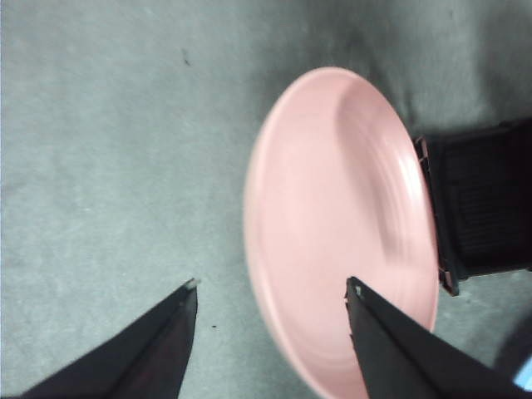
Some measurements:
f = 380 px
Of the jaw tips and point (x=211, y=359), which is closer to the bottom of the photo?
point (x=211, y=359)
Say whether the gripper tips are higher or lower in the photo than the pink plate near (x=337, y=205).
lower
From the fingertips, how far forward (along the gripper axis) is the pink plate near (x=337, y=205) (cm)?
14.3cm
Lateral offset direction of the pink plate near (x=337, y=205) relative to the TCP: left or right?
right
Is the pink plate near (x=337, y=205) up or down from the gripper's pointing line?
down
